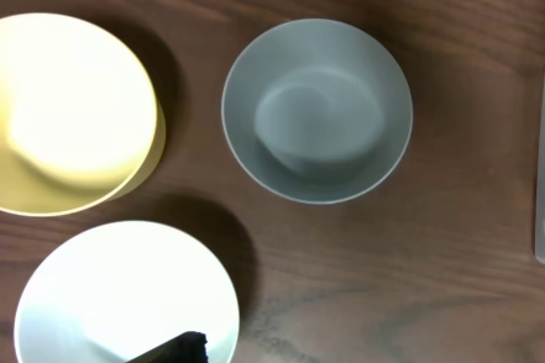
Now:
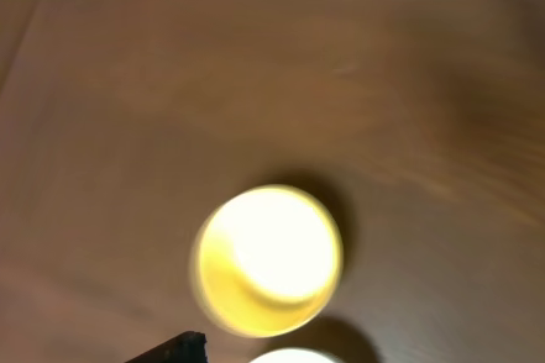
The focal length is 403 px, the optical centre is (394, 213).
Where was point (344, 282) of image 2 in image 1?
[176, 149]
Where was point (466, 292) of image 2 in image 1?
[330, 134]
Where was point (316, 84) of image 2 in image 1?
out of view
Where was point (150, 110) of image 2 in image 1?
out of view
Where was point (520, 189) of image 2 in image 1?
[370, 13]
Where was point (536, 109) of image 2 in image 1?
out of view
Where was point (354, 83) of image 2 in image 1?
out of view
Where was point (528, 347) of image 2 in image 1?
[408, 182]
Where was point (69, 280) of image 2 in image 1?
out of view
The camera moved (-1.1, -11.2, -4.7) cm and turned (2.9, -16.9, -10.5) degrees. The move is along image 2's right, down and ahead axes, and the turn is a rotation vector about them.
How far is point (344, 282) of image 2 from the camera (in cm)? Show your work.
Same point in image 1: (176, 149)
Lens distortion: small
Corrected for the turn = (176, 149) rotated by (-2.9, 16.9, 10.5) degrees = (324, 151)
Disparity in y = 151 - 282 = -131 px
Pixels from centre = 151 - 213 = -62 px
Depth = (focal length * move down - pixels from centre * move ahead) / disparity = (403 * (-11.2) - (-62) * (-4.7)) / (-131) = (-4513.6 - 291.4) / (-131) = -4805 / (-131) = 36.7 cm
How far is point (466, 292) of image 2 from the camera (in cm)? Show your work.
Same point in image 1: (330, 134)
Lens distortion: small
Corrected for the turn = (330, 134) rotated by (-2.9, 16.9, 10.5) degrees = (463, 156)
Disparity in y = 156 - 292 = -136 px
Pixels from centre = 156 - 213 = -57 px
Depth = (focal length * move down - pixels from centre * move ahead) / disparity = (403 * (-11.2) - (-57) * (-4.7)) / (-136) = (-4513.6 - 267.9) / (-136) = -4781.5 / (-136) = 35.2 cm
